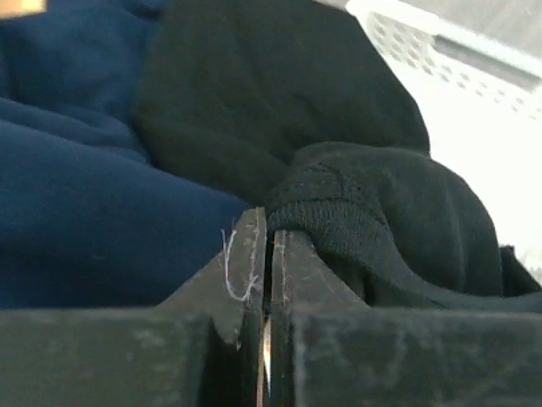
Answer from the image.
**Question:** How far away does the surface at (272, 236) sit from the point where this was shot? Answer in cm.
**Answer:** 12.4 cm

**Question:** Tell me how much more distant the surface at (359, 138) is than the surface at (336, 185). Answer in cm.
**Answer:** 23.7 cm

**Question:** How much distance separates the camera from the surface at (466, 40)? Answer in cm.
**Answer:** 36.0 cm

